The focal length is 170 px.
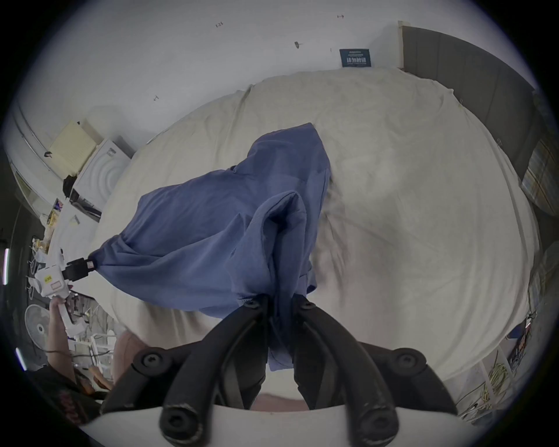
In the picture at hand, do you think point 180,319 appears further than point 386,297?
Yes

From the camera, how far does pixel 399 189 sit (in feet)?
0.716

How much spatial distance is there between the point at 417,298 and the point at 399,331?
4.9 centimetres

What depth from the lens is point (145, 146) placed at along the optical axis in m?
0.906

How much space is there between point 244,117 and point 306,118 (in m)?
0.233

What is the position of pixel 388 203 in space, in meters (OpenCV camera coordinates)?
(0.166, -0.031, 0.217)

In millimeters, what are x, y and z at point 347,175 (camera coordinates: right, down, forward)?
(116, -82, 259)

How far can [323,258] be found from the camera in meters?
0.218

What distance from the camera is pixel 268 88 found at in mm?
586

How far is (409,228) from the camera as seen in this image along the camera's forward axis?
0.191 m

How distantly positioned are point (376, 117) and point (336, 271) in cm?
37.3

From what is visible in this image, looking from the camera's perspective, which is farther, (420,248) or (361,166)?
(361,166)

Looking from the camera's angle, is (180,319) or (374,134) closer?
(180,319)

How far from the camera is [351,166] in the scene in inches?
10.42

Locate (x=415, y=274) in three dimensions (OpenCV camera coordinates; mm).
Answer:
(180, 68, 164)

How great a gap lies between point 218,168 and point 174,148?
0.402 meters

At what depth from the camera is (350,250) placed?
0.688 feet

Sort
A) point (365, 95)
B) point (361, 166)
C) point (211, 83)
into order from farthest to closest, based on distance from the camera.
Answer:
1. point (211, 83)
2. point (365, 95)
3. point (361, 166)

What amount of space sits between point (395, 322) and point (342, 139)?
333mm

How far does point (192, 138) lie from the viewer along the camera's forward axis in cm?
54.9

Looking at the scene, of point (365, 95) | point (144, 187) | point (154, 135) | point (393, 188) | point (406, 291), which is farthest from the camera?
point (154, 135)

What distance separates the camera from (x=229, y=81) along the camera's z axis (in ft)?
2.368

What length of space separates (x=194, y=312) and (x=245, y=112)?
0.609 meters
